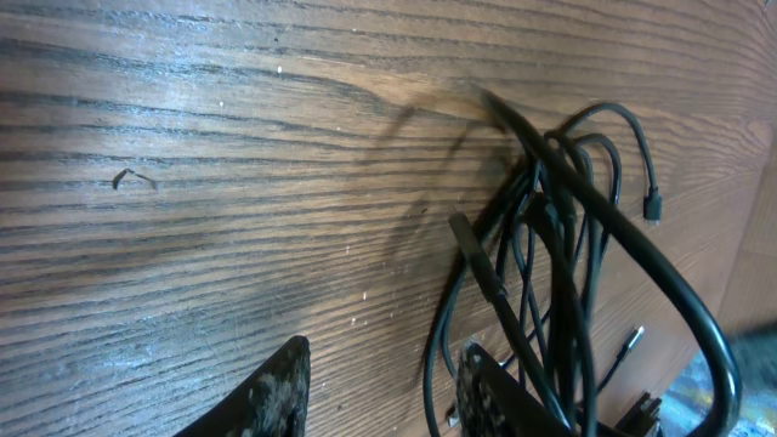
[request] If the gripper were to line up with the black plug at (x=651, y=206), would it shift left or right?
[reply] Right, I think.
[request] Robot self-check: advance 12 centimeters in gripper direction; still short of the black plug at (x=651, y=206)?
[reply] Yes.
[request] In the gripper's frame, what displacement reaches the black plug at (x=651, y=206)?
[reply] It's 22.9 centimeters to the right, 6.9 centimeters down and 24.2 centimeters forward.
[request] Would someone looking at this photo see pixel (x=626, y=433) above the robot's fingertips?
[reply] No.
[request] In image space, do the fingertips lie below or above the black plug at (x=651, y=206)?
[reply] In the camera image, the fingertips are below the black plug at (x=651, y=206).
